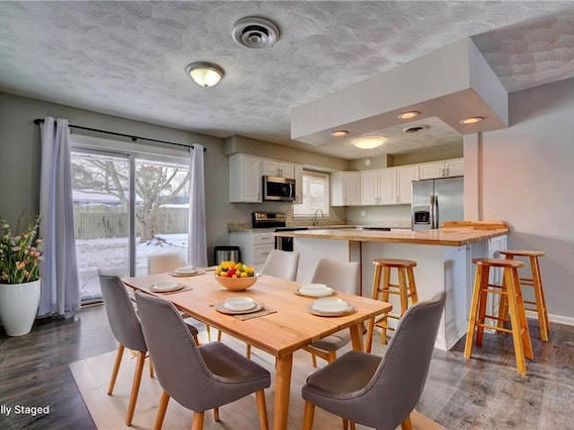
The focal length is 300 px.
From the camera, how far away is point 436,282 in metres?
2.55

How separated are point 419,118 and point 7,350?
160 inches

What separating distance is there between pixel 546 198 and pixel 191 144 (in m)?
4.53

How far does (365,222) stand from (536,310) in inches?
159

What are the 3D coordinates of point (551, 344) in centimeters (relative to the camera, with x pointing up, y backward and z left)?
(-111, -263, -226)

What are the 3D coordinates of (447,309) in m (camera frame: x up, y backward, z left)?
(-0.79, -2.56, -1.34)

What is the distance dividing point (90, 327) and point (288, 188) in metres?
3.63

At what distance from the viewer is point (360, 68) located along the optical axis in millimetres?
2691

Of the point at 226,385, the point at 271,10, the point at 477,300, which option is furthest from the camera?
the point at 477,300

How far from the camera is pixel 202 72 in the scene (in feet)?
8.49

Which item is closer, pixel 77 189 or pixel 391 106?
pixel 391 106

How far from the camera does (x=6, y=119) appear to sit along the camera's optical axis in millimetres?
3129

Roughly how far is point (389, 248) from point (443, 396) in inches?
48.9

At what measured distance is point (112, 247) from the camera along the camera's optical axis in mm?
3952

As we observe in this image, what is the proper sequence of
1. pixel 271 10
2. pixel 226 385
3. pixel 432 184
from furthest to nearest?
1. pixel 432 184
2. pixel 271 10
3. pixel 226 385

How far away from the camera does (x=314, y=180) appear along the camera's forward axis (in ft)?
22.6

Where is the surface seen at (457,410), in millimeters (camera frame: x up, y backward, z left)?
(-1123, -1751, -975)

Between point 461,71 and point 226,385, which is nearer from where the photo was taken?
point 226,385

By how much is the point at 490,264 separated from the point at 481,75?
1.50m

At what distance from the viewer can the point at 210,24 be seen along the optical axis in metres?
2.07

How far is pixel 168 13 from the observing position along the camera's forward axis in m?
1.95

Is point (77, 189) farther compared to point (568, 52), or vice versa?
point (77, 189)

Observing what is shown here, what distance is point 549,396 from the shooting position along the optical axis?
1895 mm
